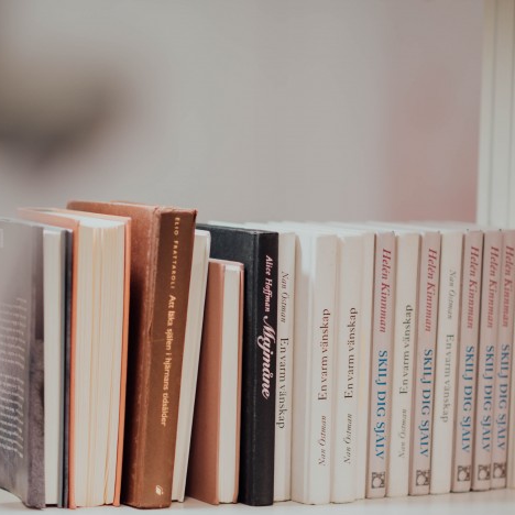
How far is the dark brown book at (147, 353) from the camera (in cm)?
172.2
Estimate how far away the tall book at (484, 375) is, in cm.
182.3
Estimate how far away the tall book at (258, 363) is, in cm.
176.0
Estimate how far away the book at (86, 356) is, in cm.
171.2
